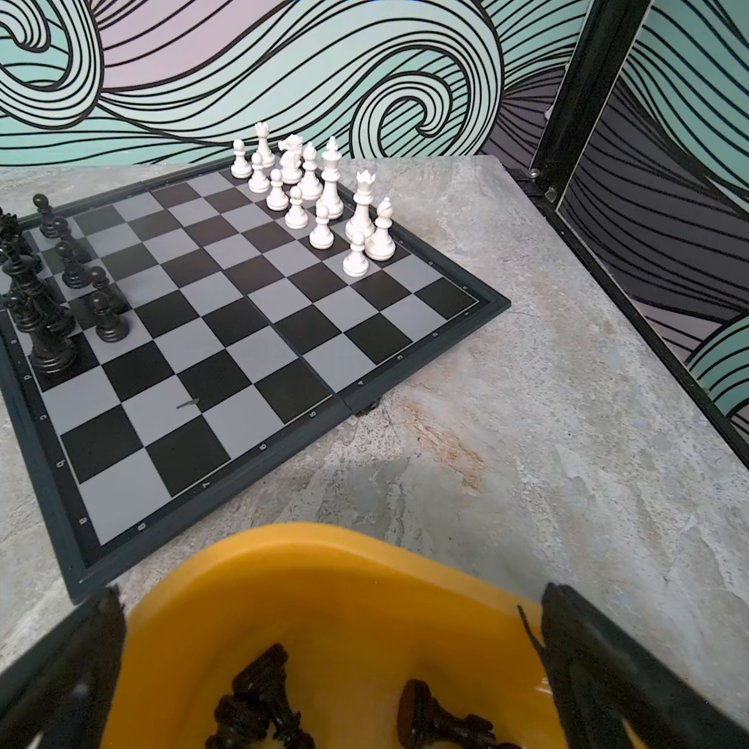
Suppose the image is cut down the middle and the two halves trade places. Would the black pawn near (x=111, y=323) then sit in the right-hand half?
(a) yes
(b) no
(a)
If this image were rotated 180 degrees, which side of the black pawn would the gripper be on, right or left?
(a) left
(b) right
(a)
